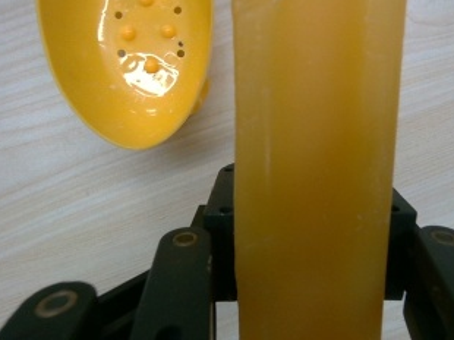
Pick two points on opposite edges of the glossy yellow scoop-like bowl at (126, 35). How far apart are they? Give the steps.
Real size ≈ 6.8 cm
Edge pixels: (51, 68), (207, 68)
Apparent size = 207 − 51 = 156 px
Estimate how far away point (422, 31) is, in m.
0.21
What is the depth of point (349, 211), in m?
0.06
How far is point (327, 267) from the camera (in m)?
0.07
